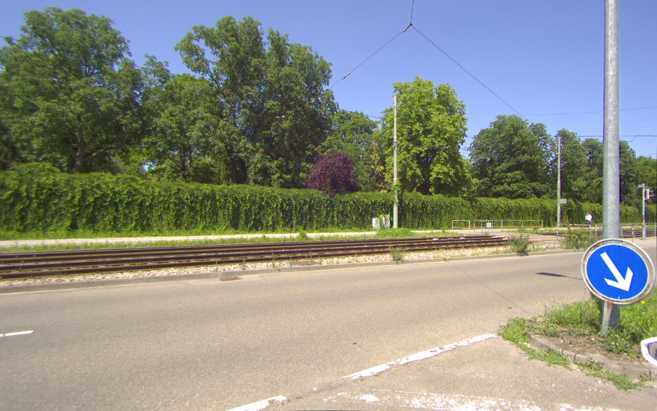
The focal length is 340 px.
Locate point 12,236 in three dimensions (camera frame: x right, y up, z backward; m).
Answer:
(-14.15, -1.20, -14.95)

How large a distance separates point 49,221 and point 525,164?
4852 centimetres

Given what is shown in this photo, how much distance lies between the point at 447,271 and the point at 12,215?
18878 millimetres

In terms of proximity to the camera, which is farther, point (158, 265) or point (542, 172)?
point (542, 172)

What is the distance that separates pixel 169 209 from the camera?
18746 millimetres

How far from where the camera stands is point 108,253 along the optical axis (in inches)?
436

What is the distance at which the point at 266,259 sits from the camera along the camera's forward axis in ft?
35.0

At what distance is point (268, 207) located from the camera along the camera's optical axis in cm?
2192

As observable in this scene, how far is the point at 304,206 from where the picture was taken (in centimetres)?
2329

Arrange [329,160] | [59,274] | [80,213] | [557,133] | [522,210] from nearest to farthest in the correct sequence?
[59,274] → [80,213] → [329,160] → [522,210] → [557,133]

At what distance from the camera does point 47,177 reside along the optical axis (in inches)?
635

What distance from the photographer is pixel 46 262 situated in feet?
29.9

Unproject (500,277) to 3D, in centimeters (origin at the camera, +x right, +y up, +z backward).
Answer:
(397, -156, -788)

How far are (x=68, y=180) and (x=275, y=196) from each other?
10837 mm

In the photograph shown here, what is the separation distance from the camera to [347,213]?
993 inches

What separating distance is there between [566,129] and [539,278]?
138 feet

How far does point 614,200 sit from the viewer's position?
56.3m

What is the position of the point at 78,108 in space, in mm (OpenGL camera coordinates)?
(-15128, 5710, -20205)

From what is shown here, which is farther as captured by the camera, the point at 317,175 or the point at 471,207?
the point at 471,207

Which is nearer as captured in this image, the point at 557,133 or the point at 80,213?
the point at 80,213

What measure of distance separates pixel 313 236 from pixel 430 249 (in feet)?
21.7

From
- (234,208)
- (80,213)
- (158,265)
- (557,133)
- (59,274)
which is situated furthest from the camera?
(557,133)

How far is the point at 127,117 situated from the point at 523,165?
44.0 metres
